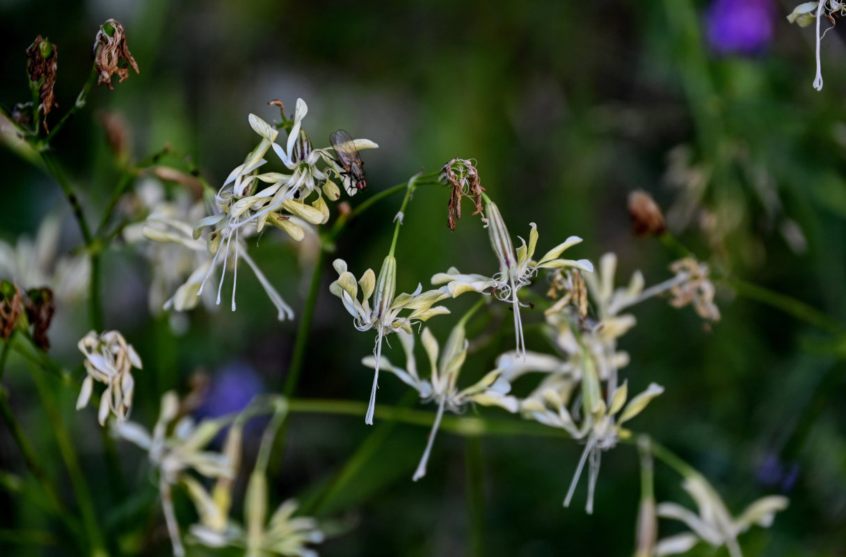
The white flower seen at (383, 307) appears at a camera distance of 15.5 centimetres.
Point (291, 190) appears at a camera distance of 14.7 centimetres.
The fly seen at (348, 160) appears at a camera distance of 14.7 centimetres.
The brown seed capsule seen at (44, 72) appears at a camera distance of 15.7 centimetres.
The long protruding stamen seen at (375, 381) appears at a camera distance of 15.5 centimetres.
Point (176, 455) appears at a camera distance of 18.8 centimetres.
